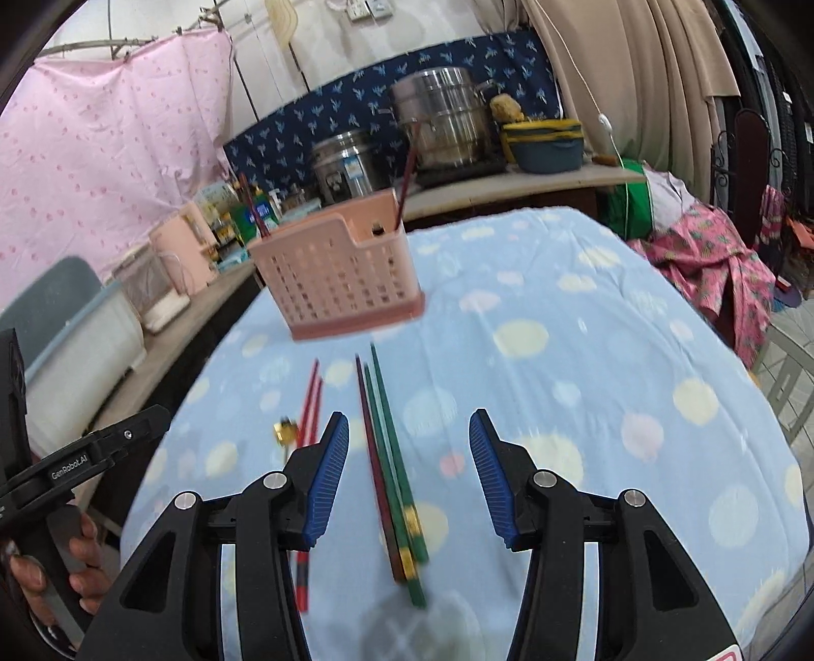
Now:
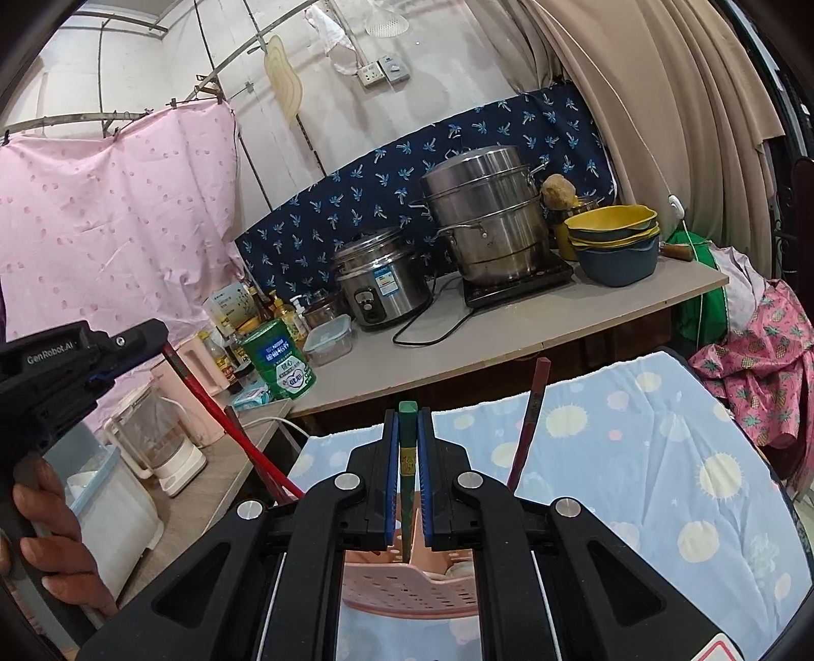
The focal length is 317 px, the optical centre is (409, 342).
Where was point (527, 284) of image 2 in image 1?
[468, 169]
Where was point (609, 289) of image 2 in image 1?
[535, 175]
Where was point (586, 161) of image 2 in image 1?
[536, 89]
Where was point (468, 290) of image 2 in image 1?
[419, 174]
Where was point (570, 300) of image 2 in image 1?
[502, 181]
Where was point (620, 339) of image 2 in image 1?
hidden
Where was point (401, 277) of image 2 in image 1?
[365, 166]
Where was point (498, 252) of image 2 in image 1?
[445, 143]
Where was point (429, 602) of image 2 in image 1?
[355, 292]
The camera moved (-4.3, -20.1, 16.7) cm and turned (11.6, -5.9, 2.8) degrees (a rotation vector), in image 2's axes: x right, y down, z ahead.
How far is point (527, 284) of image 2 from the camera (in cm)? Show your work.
Same point in image 1: (468, 169)
Lens distortion: too large to triangulate
Depth by eye ~ 70.7 cm
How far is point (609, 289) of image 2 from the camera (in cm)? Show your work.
Same point in image 1: (535, 175)
Lens distortion: too large to triangulate
Depth by eye ~ 59.9 cm
